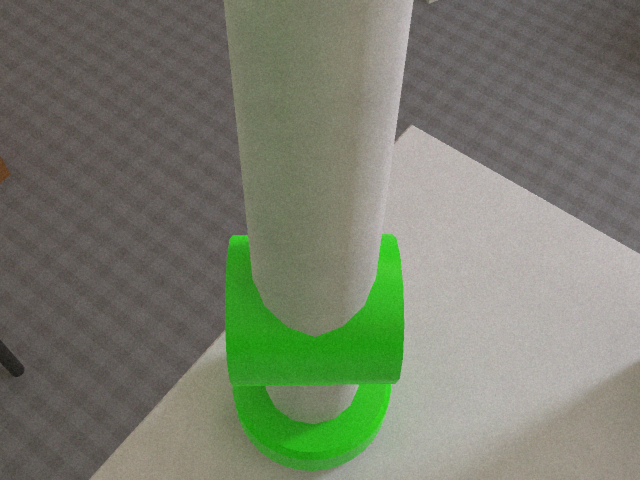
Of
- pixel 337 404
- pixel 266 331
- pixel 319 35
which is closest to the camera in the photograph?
pixel 319 35

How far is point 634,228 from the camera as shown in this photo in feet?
5.641

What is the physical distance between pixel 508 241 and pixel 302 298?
0.302m

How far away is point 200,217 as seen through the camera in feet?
5.624

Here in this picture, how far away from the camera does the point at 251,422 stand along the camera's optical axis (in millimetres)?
475

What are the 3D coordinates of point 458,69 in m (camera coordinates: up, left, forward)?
(0.461, -0.375, 1.978)

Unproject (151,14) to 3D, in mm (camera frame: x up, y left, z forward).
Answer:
(638, 477, 2069)

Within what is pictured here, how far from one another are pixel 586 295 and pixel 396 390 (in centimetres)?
17.1

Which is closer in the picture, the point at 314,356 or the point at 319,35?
the point at 319,35

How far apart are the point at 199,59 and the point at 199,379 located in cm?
158.8

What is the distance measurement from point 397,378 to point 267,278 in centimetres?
9.5

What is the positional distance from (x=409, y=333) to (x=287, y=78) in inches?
13.58

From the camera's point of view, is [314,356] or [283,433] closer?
[314,356]

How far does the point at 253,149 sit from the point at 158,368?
4.322ft

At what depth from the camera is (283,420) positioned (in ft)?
1.561

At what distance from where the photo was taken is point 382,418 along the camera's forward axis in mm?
482

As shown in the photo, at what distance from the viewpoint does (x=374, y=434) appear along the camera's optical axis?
488mm

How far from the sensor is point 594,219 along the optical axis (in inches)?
68.14

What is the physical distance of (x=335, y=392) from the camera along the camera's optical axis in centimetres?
43.4

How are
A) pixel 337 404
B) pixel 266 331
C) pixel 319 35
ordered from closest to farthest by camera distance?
pixel 319 35, pixel 266 331, pixel 337 404

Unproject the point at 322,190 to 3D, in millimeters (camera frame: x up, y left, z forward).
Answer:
(19, -1, 276)

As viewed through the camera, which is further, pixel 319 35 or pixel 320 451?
pixel 320 451

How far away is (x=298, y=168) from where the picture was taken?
26.8 centimetres
